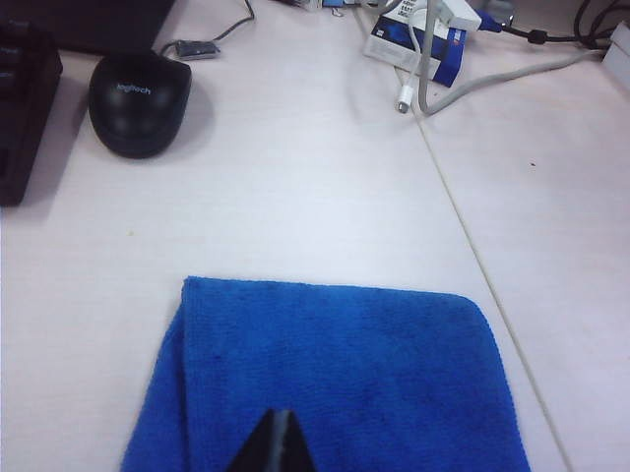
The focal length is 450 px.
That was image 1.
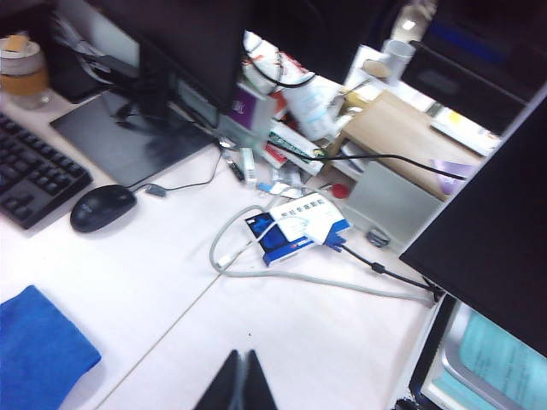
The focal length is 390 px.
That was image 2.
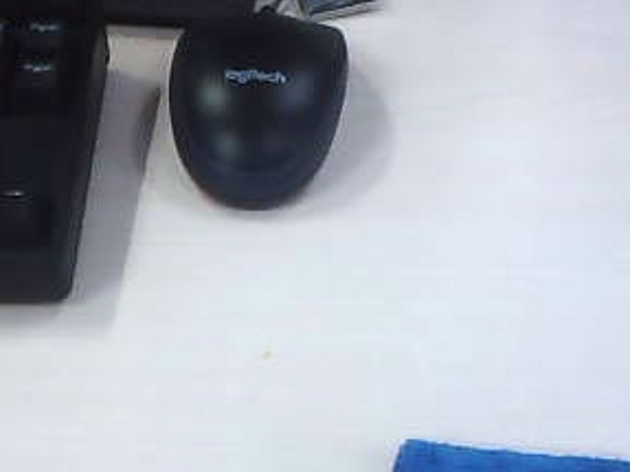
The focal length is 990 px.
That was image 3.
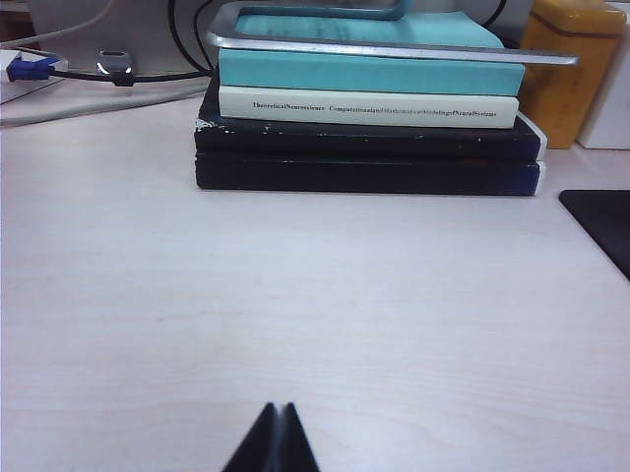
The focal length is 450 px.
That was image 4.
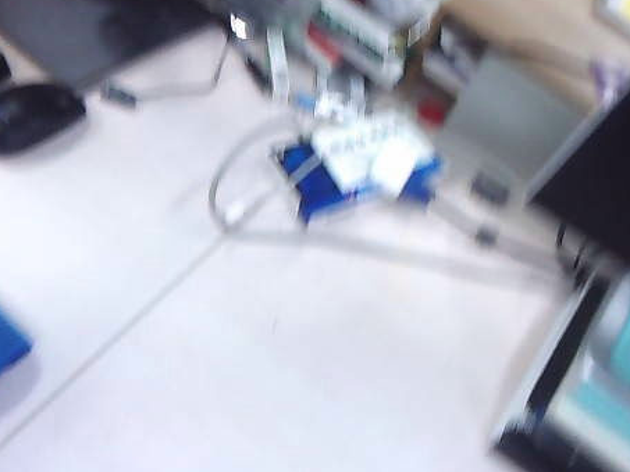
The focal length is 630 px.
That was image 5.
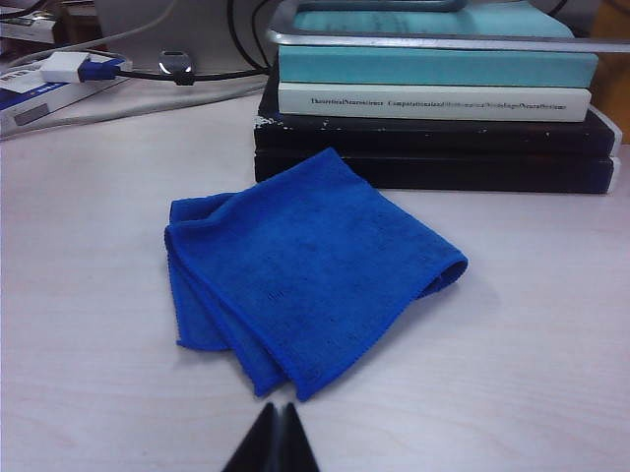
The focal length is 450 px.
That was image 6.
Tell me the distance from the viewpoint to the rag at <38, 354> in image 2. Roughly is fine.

about 505 mm

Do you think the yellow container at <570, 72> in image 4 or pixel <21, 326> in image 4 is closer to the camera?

pixel <21, 326> in image 4

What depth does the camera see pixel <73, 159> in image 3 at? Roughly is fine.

about 298 mm

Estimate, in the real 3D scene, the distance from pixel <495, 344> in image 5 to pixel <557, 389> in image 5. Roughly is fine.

about 93 mm

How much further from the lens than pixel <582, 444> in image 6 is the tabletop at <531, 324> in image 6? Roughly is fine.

about 57 mm

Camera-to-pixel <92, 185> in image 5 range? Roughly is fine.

about 640 mm

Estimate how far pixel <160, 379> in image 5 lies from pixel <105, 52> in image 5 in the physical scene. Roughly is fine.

about 390 mm

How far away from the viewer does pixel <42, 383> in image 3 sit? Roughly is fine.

about 264 mm

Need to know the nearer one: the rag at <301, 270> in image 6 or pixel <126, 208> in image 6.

the rag at <301, 270> in image 6

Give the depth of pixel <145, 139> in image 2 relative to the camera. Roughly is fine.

about 788 mm

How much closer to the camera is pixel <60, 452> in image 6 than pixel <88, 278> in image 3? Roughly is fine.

94 mm

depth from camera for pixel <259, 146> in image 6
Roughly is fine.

about 370 mm

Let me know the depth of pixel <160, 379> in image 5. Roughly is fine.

about 549 mm

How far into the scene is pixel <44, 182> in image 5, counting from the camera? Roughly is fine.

about 630 mm

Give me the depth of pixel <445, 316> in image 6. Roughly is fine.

about 272 mm

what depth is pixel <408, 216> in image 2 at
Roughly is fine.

about 697 mm

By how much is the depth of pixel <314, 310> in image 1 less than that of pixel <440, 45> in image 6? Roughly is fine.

133 mm

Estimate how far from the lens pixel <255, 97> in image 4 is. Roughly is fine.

about 370 mm

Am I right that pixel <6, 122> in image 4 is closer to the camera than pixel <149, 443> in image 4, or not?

nope

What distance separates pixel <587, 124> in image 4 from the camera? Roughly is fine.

about 477 mm

